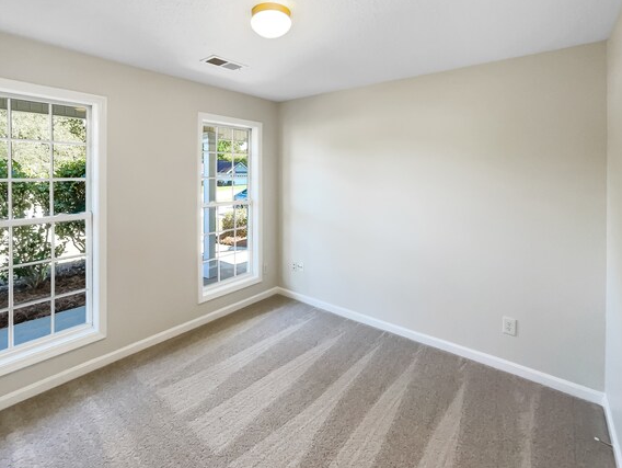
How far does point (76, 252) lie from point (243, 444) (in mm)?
2018

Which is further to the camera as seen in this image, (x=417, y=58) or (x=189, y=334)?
(x=189, y=334)

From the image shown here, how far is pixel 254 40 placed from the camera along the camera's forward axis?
90.4 inches

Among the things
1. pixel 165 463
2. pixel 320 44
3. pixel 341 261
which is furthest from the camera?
pixel 341 261

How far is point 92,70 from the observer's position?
8.26 feet

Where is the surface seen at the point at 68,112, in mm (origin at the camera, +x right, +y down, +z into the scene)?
(-1918, -959, 2510)

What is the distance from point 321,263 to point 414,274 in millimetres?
1145

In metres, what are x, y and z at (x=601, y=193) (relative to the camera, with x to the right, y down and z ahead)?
(1.99, -0.28, 2.36)

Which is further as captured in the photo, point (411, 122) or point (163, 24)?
point (411, 122)

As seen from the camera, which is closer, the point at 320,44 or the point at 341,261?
the point at 320,44

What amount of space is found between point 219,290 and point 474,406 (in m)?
2.65

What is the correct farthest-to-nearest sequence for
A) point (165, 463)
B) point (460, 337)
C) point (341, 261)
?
point (341, 261), point (460, 337), point (165, 463)

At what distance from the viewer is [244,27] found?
2.11 meters

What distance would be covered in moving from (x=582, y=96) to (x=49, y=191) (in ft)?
12.9

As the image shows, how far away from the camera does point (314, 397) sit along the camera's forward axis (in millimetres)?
2387

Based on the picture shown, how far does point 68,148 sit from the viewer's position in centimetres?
255

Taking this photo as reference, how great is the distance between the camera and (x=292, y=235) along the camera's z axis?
14.0ft

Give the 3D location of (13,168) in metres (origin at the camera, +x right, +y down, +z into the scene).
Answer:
(-2.12, -0.47, 2.25)

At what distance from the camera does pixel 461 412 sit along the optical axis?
7.47ft

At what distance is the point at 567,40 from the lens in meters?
2.31

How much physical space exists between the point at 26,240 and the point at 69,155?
73cm

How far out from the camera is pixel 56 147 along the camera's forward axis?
2.48 meters

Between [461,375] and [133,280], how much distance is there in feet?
9.55
